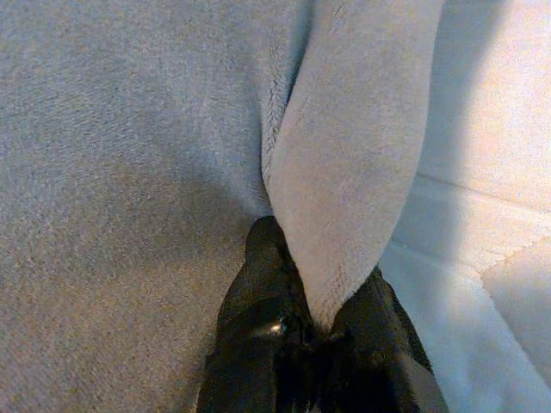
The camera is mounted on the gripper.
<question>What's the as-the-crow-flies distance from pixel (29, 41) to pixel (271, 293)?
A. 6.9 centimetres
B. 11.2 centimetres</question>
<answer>A</answer>
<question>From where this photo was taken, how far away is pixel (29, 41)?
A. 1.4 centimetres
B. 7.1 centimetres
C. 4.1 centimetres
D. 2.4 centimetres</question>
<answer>B</answer>
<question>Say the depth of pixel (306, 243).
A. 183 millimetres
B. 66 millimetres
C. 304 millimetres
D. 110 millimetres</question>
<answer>B</answer>
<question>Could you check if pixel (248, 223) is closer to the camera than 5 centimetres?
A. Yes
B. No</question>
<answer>B</answer>
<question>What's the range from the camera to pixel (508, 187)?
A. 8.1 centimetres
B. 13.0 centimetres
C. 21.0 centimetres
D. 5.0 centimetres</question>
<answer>B</answer>
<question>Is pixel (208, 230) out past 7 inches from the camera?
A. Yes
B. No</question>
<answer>B</answer>
